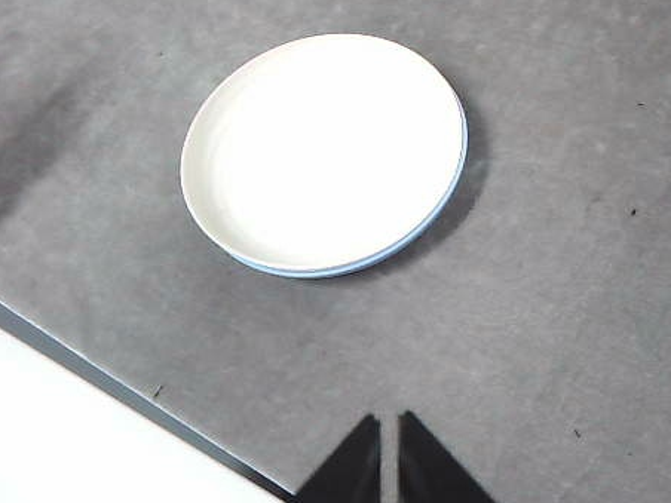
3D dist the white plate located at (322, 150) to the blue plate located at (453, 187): 11.2 centimetres
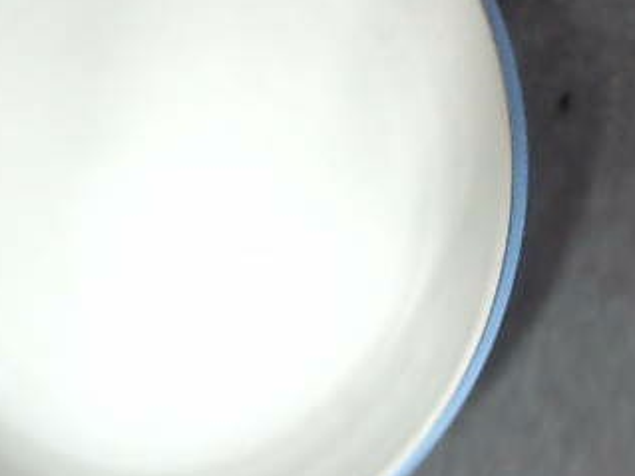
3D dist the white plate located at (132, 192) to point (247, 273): 4.0 centimetres
